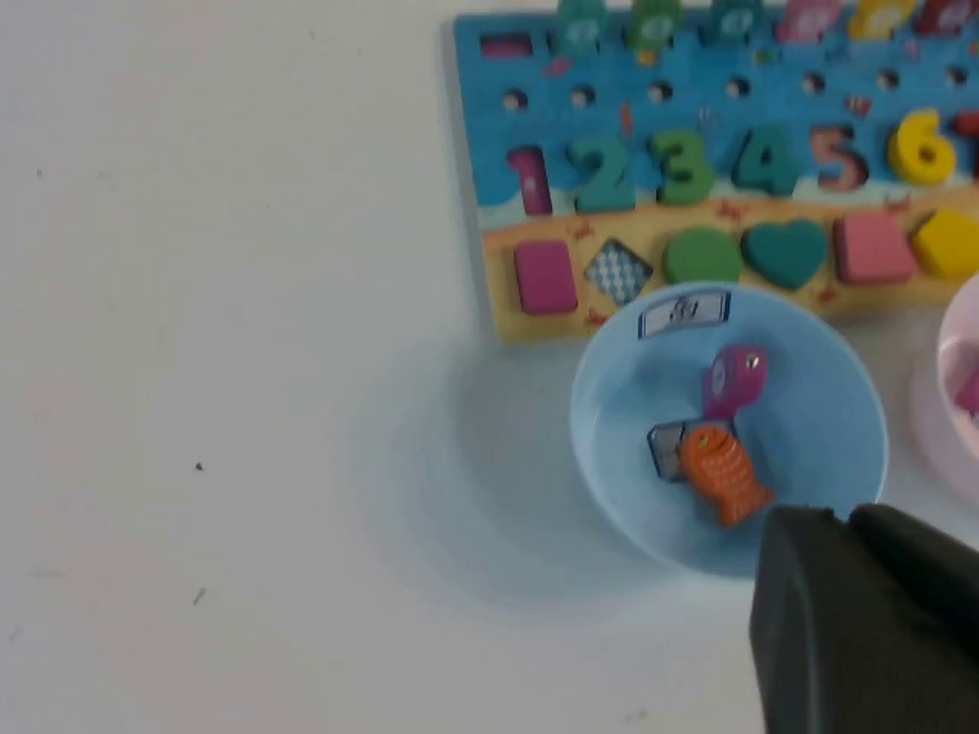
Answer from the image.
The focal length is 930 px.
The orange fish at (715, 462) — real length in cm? 4.0 cm.
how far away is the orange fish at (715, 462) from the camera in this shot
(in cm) 37.4 cm.
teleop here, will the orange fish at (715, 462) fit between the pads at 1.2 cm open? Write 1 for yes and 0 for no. 0
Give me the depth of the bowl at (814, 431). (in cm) 38.4 cm.
